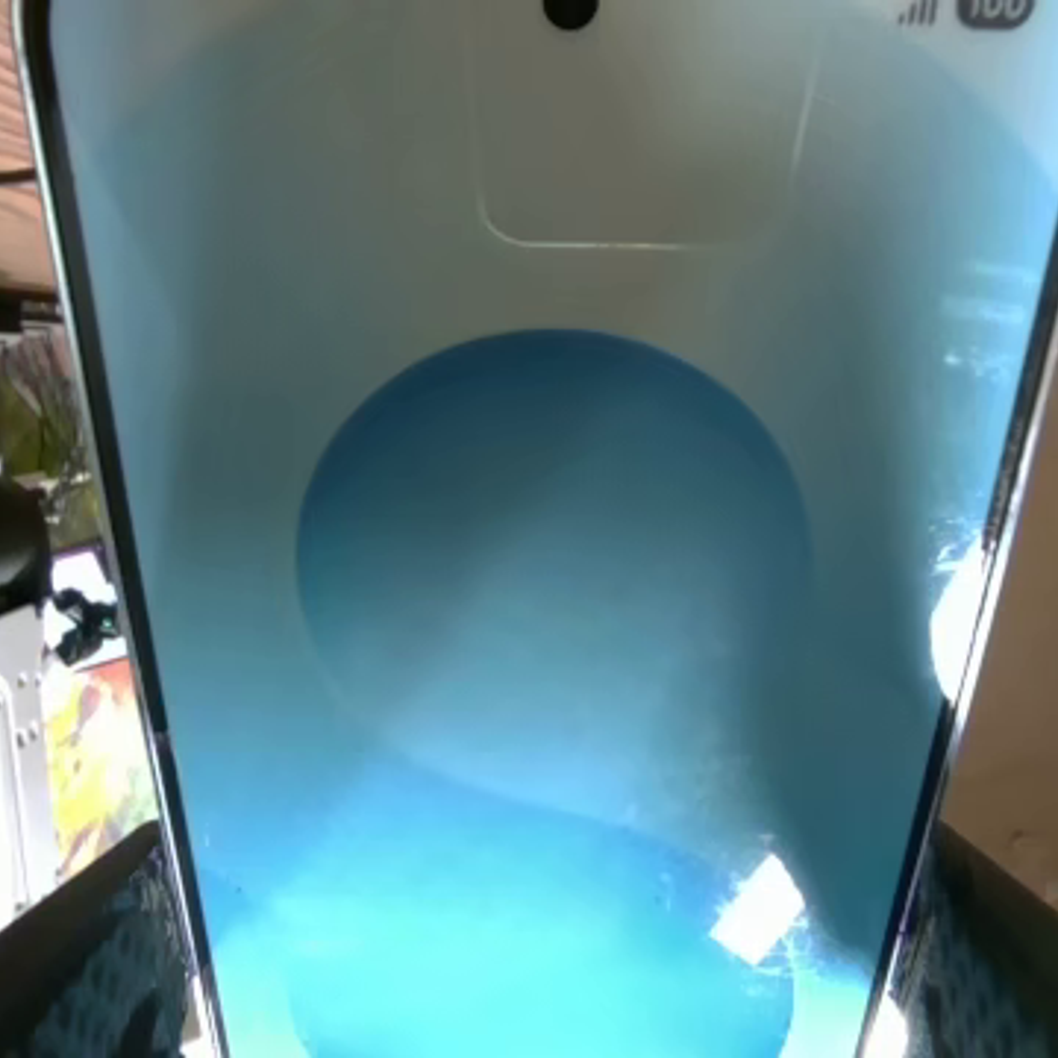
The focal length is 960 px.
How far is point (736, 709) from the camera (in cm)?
8.0
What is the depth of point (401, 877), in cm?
8.8
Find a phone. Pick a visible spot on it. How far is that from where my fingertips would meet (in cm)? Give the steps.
Where the fingertips would meet: at (544, 868), depth ≈ 9.5 cm
Phone: at (568, 280), depth ≈ 6.5 cm
Forward = object depth - fingertip depth = 6.5 - 9.5 = -3.0 cm
Right of the fingertips ≈ 0.2 cm
Down from the fingertips ≈ -5.1 cm
Total distance = sqrt(forward^2 + right^2 + down^2) = sqrt((-3.0)^2 + 0.2^2 + (-5.1)^2) = 5.9 cm
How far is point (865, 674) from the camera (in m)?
0.079
